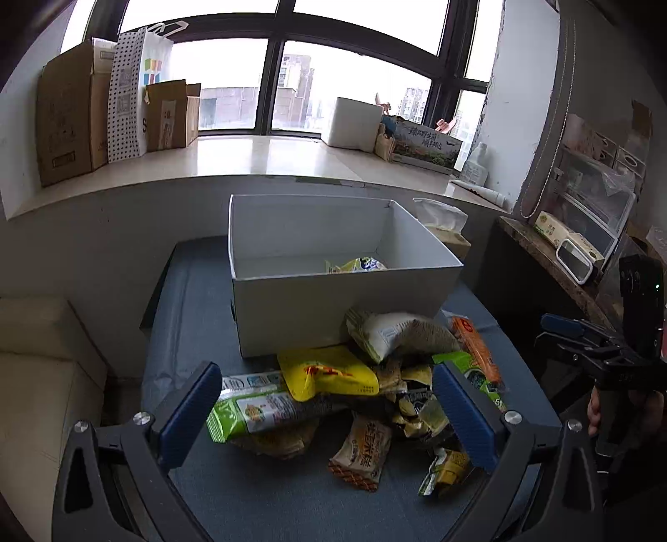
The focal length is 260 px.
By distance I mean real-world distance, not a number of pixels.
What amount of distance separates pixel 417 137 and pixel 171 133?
2.532 feet

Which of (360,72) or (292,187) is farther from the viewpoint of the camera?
(360,72)

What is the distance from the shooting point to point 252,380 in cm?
22.7

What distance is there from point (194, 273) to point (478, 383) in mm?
447

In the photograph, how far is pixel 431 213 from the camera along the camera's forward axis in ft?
1.559

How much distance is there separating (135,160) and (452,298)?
82.5cm

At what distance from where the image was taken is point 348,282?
254 millimetres

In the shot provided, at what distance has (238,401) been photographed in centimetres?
19.3

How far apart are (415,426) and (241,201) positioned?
377mm

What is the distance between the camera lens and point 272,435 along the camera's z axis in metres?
0.202

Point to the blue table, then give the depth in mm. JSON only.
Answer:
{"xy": [259, 492], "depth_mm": 175}

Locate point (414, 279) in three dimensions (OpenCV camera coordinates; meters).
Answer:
(0.100, -0.011, 0.289)

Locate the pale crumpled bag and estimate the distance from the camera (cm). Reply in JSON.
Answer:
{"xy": [396, 334], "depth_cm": 25.1}

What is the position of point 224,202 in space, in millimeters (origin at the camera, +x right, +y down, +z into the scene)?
(-192, -160, 427)

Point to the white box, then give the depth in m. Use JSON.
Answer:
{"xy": [334, 309], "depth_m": 0.276}

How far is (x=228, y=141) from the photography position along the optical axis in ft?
2.135

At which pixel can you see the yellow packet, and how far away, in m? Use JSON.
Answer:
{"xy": [329, 371], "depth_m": 0.213}

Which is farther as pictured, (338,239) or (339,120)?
(339,120)

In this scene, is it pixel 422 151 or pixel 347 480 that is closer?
pixel 347 480

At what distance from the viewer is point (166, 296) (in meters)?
0.334

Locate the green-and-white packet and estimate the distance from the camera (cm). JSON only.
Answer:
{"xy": [250, 413], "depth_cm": 18.7}

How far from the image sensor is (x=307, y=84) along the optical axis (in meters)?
0.741
